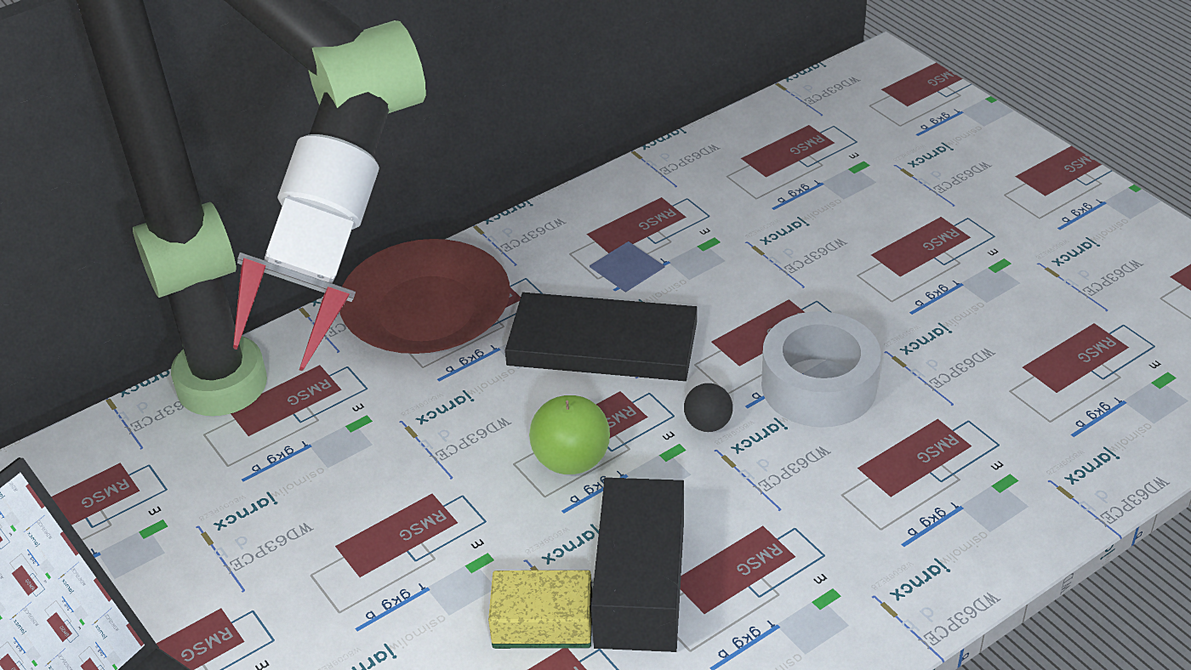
Distance of the ball at (x=708, y=407) from the lens (metres)?
Answer: 1.55 meters.
Could a parallel gripper set to 0.059 meters close around the ball at (x=708, y=407)? Reply YES or NO.
Answer: YES.
What's the camera's distance to the tile at (x=627, y=266) (metres)?
Answer: 1.76 meters.
Teleop here, how wide is the sponge at (x=541, y=609) so I can set the jaws (metres)?
Answer: 0.09 meters.
Need depth of the sponge at (x=541, y=609) from the camera. I need it in metres.
Answer: 1.39 meters.
